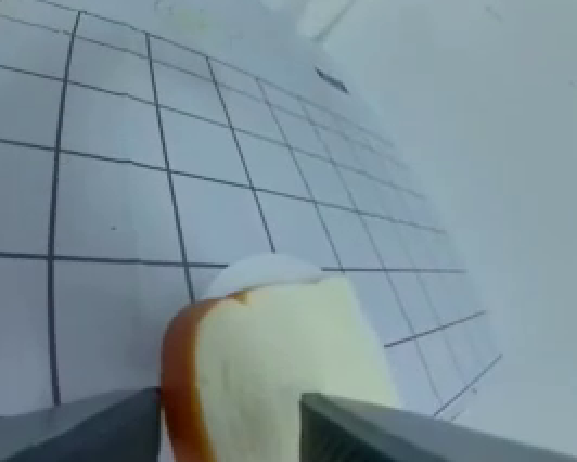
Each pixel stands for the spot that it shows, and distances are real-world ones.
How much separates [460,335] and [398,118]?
0.399 metres

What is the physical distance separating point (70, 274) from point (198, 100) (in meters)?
0.194

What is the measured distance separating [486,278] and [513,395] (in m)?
0.174

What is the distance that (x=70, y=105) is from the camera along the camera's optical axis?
168 mm

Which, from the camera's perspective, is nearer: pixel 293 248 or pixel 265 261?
pixel 265 261

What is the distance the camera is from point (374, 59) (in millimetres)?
633

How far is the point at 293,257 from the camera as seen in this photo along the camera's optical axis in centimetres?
23.6

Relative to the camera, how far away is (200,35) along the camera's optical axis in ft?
1.119

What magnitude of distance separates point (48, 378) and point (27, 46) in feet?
0.725

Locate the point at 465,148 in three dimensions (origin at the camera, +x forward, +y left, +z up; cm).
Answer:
(50.2, -28.7, 13.0)

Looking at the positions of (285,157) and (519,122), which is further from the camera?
(519,122)

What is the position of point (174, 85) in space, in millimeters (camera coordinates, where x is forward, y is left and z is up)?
(252, 94, 125)

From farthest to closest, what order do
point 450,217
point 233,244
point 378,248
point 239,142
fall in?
point 450,217 → point 378,248 → point 239,142 → point 233,244

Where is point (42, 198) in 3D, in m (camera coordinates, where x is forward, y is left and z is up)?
(0.131, 0.119, 0.016)

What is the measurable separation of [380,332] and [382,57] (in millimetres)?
570

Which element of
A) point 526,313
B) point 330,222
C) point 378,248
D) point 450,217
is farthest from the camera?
point 450,217

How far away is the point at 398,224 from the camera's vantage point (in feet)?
1.321

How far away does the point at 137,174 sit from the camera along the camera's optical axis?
17.9 centimetres

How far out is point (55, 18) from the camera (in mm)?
198

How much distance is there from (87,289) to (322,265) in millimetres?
172

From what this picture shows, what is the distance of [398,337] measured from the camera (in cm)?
27.9

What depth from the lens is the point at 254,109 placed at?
0.321m

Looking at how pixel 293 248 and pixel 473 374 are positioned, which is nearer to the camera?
pixel 293 248
